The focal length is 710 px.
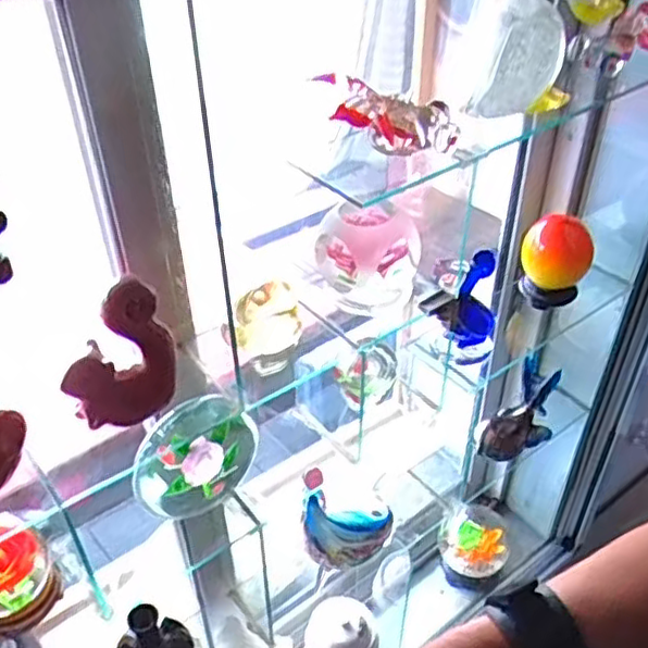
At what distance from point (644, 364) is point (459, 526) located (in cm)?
40.1

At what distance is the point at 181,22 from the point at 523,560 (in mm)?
1025

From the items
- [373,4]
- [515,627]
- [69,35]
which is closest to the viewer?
[515,627]

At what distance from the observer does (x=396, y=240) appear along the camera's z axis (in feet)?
1.957

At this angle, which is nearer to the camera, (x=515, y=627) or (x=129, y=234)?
(x=515, y=627)

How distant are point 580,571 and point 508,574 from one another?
869 millimetres

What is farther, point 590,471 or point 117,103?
point 590,471

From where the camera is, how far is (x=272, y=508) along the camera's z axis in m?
1.201

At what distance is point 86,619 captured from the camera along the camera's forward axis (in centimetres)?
109.1

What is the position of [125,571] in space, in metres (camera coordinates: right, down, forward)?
(-0.321, 0.400, 1.138)

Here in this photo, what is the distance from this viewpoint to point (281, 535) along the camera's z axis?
3.981ft

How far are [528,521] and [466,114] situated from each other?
0.835m

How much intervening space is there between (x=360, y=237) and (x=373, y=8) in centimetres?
151.2

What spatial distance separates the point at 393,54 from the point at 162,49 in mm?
1253

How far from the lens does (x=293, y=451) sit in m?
1.147

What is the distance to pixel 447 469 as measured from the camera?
1.251m

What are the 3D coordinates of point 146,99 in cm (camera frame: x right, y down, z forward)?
(-11.8, -14.9, 48.1)

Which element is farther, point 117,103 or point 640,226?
point 640,226

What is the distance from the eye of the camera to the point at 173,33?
3.529ft

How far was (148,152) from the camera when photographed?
1.619ft

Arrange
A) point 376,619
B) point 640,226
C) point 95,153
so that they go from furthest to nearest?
1. point 376,619
2. point 640,226
3. point 95,153

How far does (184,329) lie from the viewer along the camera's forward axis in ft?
1.925

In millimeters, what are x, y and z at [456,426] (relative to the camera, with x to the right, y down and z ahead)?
(223, 174, 1198)
